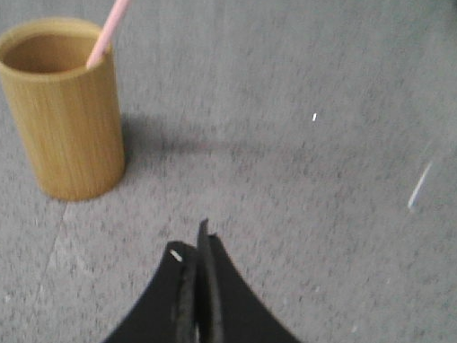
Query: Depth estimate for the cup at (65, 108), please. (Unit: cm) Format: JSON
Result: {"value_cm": 30.8}
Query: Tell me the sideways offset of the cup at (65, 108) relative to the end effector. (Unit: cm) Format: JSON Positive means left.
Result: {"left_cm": 8.9}
